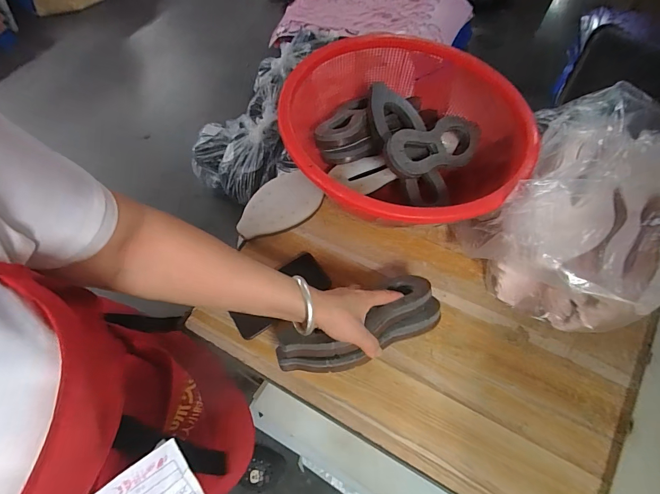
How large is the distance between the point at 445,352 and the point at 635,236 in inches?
11.26

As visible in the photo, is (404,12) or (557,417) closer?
(557,417)

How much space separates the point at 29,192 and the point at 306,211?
0.445m

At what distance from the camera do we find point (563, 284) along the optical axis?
1.454ft

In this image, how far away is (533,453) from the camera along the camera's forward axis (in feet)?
1.450

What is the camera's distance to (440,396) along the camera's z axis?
48.4 centimetres

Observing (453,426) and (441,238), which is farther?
(441,238)

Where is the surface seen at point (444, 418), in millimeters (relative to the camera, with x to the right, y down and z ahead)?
(152, 228, 468)

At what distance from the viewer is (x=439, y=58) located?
64.8 cm

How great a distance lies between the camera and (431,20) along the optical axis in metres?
1.759

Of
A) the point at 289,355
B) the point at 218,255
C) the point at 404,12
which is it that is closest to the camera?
the point at 218,255

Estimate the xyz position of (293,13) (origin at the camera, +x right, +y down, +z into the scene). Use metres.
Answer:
(-0.200, -1.268, 1.915)

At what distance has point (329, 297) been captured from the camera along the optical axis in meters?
0.416

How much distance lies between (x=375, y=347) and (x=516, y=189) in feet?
0.915

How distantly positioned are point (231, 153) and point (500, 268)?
1.108m

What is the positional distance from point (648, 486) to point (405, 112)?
1.975ft

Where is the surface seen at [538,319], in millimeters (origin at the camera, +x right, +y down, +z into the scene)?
(307, 107, 521)

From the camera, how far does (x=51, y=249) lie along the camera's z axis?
24.2 cm

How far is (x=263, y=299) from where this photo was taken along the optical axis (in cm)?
38.0

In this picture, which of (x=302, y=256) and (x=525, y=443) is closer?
(x=525, y=443)

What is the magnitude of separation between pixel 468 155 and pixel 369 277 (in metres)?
0.265

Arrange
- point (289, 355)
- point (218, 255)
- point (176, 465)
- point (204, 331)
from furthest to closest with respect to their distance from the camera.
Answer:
point (204, 331), point (289, 355), point (218, 255), point (176, 465)

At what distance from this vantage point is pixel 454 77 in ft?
2.145
